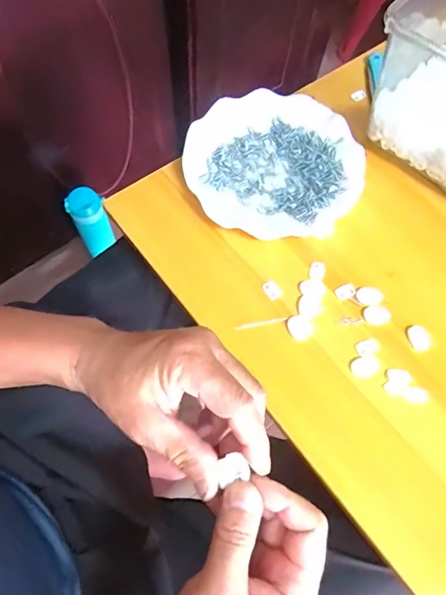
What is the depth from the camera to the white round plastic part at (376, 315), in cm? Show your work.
Edge pixels: (362, 315), (391, 315)
Actual span parallel to the image plane ~ 2.7 cm
Span in the image = 391 - 362 = 29 px
Focal length ~ 430 px
Distance from the camera = focal length * actual span / span in the image = 430 * 2.7 / 29 = 40.0 cm
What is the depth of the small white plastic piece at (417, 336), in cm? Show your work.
Edge pixels: (411, 325), (426, 350)
Actual span parallel to the image plane ~ 2.7 cm
Span in the image = sqrt((426 - 411)**2 + (350 - 325)**2) = 29 px
Distance from the camera = focal length * actual span / span in the image = 430 * 2.7 / 29 = 40.0 cm
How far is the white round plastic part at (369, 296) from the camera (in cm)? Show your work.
Edge pixels: (355, 296), (383, 296)
Actual span parallel to the image plane ~ 2.7 cm
Span in the image = 383 - 355 = 28 px
Distance from the camera = focal length * actual span / span in the image = 430 * 2.7 / 28 = 41.5 cm
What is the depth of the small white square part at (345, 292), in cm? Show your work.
Edge pixels: (335, 295), (355, 289)
Actual span parallel to the image plane ~ 2.1 cm
Span in the image = sqrt((355 - 335)**2 + (295 - 289)**2) = 21 px
Distance from the camera = focal length * actual span / span in the image = 430 * 2.1 / 21 = 43.0 cm
